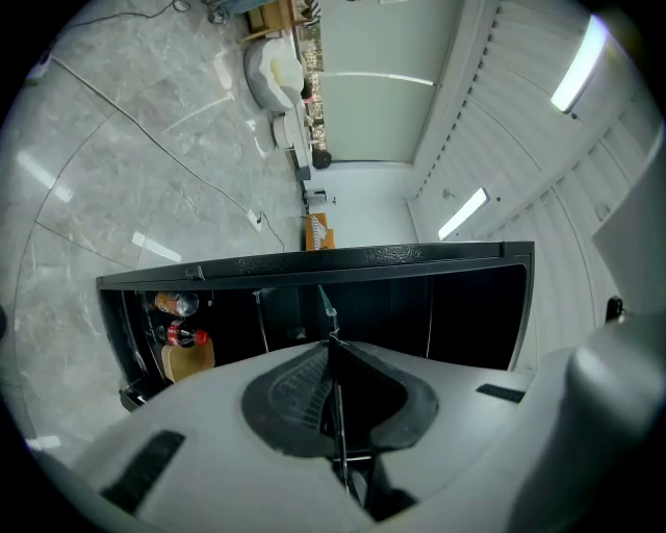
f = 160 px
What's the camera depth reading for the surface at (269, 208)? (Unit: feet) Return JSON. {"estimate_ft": 5.1}
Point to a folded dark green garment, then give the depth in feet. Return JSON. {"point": null, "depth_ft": null}
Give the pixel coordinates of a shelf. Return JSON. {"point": [385, 258]}
